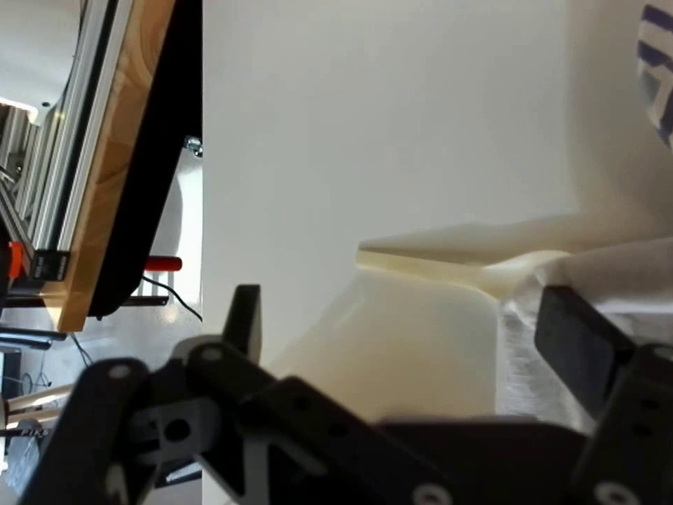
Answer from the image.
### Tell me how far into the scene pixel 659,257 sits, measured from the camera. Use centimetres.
17.6 centimetres

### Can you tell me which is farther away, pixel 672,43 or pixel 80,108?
Pixel 80,108

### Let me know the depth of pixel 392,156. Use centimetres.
32.2 centimetres

